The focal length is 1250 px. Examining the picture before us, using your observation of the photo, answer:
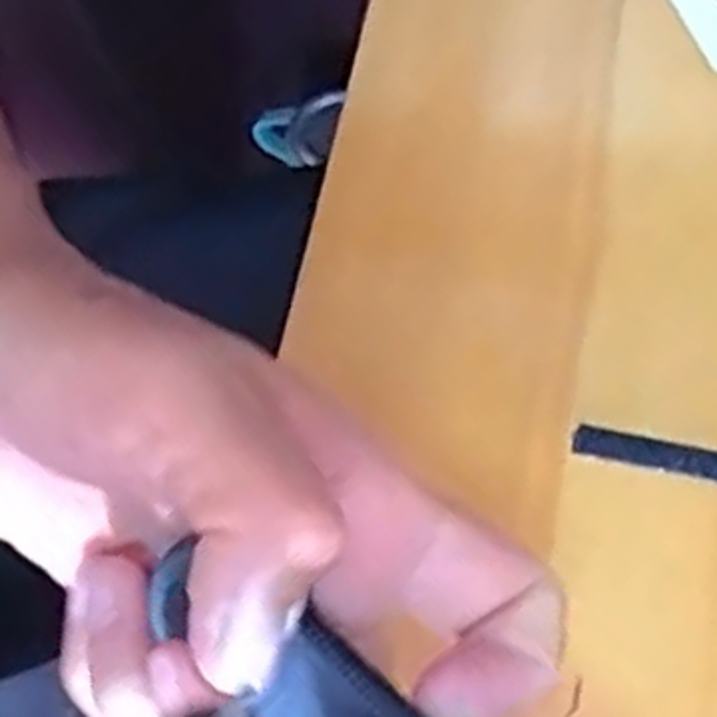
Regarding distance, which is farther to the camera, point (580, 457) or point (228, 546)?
point (580, 457)

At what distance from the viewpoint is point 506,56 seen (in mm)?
380

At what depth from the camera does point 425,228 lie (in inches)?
13.69

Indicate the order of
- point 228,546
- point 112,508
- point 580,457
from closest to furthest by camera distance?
point 228,546
point 112,508
point 580,457

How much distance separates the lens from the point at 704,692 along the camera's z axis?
0.28 metres

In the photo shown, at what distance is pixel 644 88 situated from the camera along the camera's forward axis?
379 millimetres

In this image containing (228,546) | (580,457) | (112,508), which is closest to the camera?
(228,546)

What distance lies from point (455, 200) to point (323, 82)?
0.41 meters

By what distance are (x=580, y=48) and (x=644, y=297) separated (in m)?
0.09

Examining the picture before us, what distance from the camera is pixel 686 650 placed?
0.938ft

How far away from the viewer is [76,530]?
0.769ft

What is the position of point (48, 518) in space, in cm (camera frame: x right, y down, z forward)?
(-5.9, 3.1, 23.5)

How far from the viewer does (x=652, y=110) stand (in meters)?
0.37

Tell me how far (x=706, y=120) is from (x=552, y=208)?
5.7 cm

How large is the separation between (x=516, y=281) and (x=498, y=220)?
22mm

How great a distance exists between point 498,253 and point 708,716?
0.13 m

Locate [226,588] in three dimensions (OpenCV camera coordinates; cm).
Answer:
(-2.0, 3.4, 18.2)

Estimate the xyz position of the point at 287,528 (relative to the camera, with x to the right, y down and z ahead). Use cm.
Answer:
(-1.0, 2.5, 17.9)

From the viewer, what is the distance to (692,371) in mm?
322

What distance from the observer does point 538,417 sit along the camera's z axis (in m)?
0.32

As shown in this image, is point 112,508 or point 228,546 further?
point 112,508
